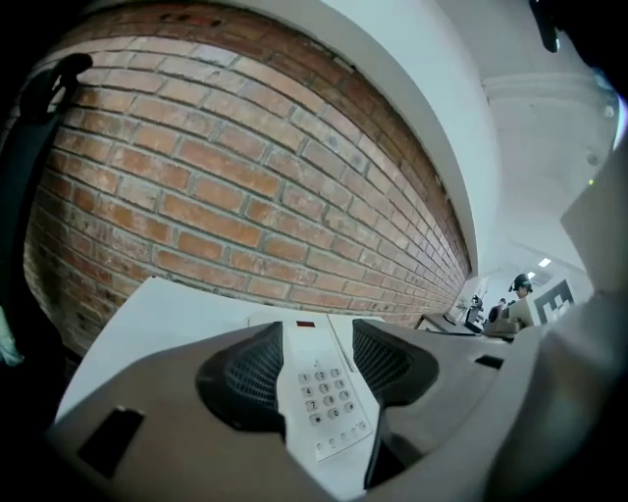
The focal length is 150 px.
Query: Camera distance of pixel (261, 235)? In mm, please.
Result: Close to 330 mm.
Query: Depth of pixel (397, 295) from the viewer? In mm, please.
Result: Roughly 679 mm.
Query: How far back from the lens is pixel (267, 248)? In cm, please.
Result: I'd estimate 34.5 cm.
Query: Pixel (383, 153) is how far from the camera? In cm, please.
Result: About 39.1 cm.
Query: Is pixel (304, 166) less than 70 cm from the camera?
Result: yes
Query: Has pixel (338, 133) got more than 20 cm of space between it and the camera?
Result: yes
